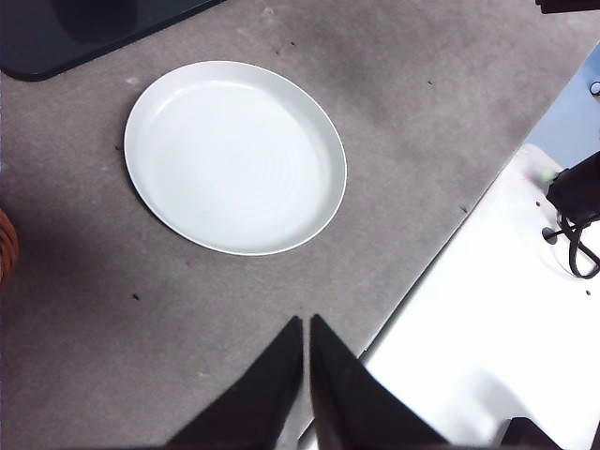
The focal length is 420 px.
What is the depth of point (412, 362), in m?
0.35
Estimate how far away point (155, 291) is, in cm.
31.1
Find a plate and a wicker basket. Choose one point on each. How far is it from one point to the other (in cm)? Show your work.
Plate: at (236, 158), depth ≈ 37.1 cm
Wicker basket: at (9, 243), depth ≈ 23.7 cm
Difference across the image ≈ 12.4 cm
Depth difference = 37.1 − 23.7 = 13.4 cm
Total distance = √(difference across the image² + depth difference²) = √(12.4² + 13.4²) = 18.3 cm
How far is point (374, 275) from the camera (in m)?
0.38
